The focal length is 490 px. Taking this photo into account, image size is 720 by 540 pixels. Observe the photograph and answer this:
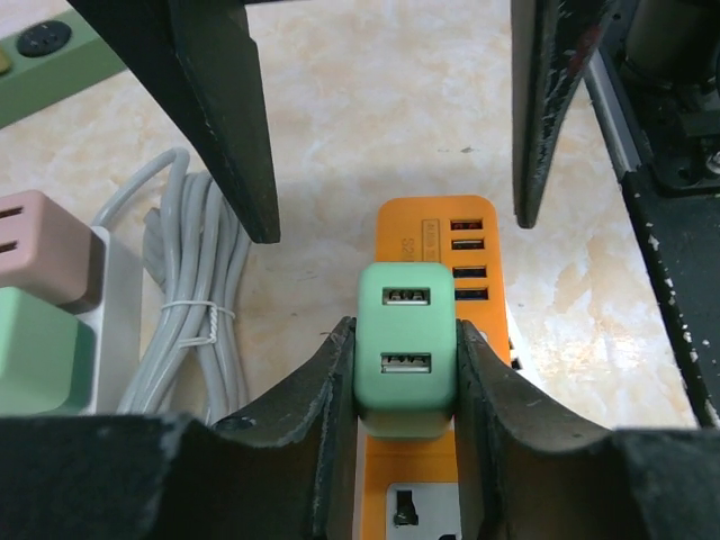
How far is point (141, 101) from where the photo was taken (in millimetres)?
356

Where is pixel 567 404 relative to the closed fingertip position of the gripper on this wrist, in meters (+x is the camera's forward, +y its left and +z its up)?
(0.068, -0.081, -0.043)

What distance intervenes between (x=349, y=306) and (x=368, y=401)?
0.470 ft

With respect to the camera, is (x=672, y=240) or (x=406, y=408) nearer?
(x=406, y=408)

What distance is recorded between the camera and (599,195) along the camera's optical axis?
267mm

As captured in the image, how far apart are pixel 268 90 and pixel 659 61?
0.25 m

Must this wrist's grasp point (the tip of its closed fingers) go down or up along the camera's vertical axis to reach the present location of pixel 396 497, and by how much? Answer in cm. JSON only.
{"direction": "down", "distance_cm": 5.2}

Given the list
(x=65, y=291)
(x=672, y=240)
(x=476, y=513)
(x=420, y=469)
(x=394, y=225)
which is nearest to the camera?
(x=476, y=513)

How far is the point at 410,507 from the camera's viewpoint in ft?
0.49

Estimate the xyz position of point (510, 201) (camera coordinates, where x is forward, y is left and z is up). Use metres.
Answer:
(0.274, -0.087, 0.039)

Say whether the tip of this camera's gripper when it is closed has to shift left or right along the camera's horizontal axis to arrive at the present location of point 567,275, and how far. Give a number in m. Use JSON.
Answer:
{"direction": "right", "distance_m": 0.095}

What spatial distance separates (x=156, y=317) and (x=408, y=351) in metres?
0.19

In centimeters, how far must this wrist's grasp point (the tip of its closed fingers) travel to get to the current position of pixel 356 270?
12.1

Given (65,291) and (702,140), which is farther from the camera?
(702,140)

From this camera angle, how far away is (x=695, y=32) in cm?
24.7

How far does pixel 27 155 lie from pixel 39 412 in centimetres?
21.3

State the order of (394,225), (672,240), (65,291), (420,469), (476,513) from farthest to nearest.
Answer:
(672,240) → (65,291) → (394,225) → (420,469) → (476,513)

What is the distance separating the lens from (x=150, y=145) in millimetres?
334

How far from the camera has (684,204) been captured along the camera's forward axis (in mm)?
254

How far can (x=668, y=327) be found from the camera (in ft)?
0.75

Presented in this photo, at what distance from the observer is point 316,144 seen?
31.4 centimetres

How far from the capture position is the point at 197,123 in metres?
0.13

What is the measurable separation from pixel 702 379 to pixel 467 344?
0.17 m

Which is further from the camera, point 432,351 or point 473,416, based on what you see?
point 432,351

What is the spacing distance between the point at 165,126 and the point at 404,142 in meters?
0.16

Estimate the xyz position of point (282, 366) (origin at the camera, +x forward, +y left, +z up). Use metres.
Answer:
(0.247, 0.038, -0.048)

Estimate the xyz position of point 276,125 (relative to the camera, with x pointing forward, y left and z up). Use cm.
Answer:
(32.7, 5.4, 9.5)
